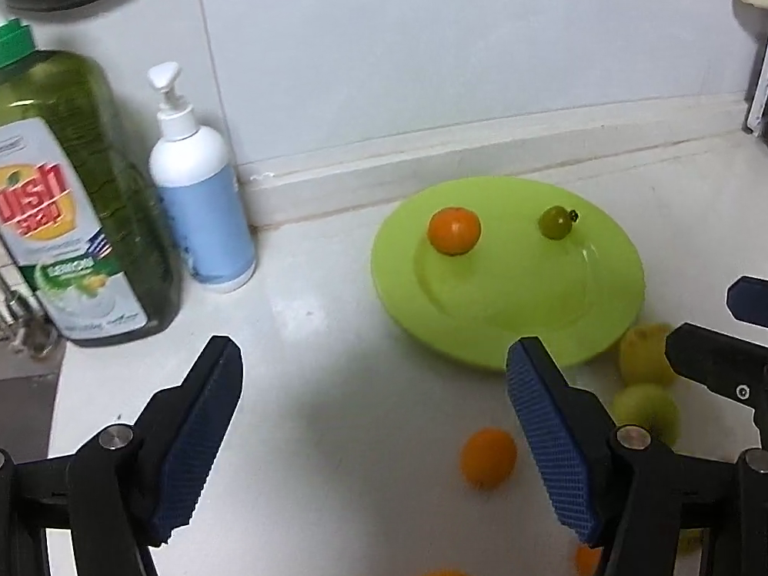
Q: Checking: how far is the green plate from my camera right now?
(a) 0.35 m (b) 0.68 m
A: (a) 0.35 m
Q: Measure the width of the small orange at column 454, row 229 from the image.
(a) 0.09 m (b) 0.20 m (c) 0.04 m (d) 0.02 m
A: (c) 0.04 m
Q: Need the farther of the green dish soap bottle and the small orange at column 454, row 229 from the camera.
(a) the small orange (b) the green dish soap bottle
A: (a) the small orange
